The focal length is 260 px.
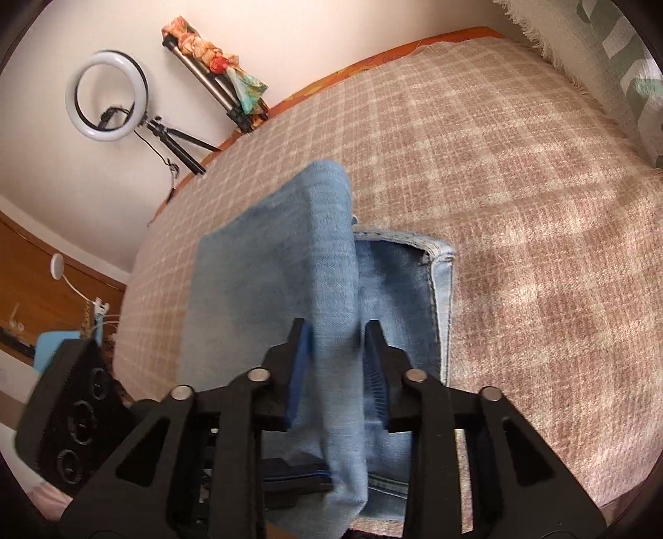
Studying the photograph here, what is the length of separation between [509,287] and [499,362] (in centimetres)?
4.5

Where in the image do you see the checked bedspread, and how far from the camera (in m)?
(497, 186), 0.159 m

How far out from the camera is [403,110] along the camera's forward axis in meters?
0.250

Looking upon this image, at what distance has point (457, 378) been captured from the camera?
126mm

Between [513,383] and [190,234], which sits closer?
[513,383]

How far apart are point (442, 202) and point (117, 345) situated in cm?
88.0

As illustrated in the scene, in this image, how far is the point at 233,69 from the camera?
357 millimetres

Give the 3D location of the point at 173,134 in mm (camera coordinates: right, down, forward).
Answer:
(-374, -308, 474)

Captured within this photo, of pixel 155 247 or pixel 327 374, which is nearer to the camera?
pixel 327 374

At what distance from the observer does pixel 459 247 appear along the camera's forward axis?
0.160 metres

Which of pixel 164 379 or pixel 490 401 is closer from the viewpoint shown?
pixel 490 401

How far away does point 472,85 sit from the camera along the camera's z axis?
0.210 meters

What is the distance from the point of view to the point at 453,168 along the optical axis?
0.190m

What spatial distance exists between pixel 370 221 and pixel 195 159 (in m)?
0.596

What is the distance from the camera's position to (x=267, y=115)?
1.564 feet

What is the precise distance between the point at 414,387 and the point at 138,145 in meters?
0.872

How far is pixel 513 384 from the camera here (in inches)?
4.12

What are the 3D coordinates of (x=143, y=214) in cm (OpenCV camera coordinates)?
(-78.0, -20.7, 85.9)
